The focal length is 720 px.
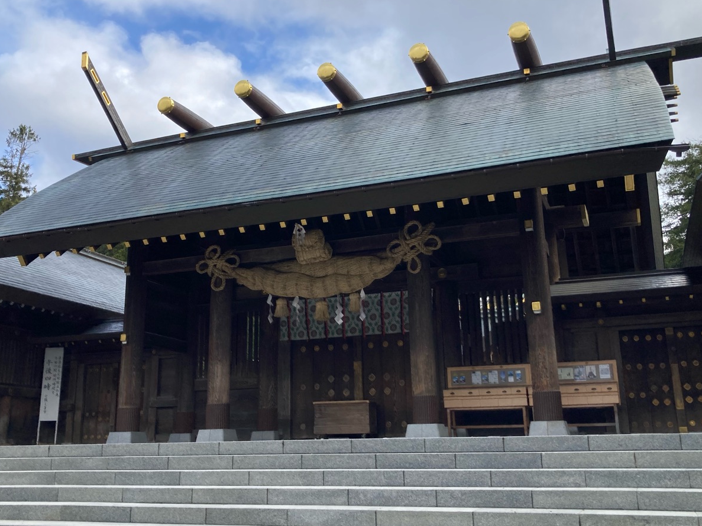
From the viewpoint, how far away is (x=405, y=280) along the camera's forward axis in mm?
12041

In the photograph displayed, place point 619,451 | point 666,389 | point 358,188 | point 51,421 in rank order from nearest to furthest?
point 619,451
point 358,188
point 666,389
point 51,421

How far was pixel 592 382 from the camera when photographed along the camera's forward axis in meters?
10.4

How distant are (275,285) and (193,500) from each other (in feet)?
15.3

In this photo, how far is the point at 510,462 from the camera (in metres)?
7.07

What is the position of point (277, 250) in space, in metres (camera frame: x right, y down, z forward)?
(-1.19, -0.21, 11.58)

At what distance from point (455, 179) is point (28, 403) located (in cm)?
1145

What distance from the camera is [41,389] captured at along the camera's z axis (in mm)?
15853

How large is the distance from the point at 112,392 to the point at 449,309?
7.99 m

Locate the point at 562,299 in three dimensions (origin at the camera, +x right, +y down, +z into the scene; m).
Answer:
(3.36, 0.57, 11.59)

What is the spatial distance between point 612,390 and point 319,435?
4847 millimetres

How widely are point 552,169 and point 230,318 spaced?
553 centimetres

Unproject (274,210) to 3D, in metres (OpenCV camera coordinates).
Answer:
(-1.10, -0.75, 10.31)

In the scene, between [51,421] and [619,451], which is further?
[51,421]

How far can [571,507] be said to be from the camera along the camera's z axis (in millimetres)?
6058

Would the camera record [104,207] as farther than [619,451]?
Yes

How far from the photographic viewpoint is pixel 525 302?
9.76 metres

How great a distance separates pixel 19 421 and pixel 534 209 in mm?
11963

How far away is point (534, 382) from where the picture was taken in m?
9.52

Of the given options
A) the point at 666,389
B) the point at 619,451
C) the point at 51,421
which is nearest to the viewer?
the point at 619,451

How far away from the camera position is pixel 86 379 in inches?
632

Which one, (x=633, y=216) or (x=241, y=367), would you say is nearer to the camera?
(x=633, y=216)

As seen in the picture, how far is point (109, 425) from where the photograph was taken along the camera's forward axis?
610 inches
